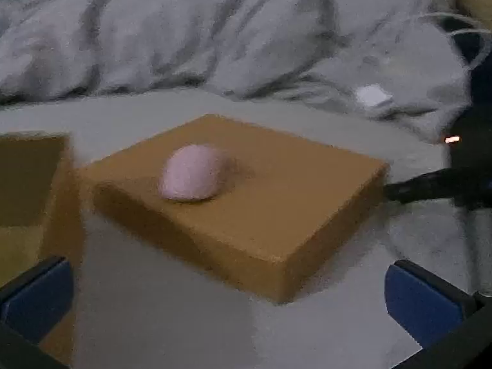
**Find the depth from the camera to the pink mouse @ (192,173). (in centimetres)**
50.6cm.

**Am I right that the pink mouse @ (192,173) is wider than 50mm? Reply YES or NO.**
YES.

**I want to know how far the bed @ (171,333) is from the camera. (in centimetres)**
39.1cm.

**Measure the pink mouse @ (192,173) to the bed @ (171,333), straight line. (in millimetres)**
175mm.

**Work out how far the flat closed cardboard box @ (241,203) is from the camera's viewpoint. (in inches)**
19.5in.

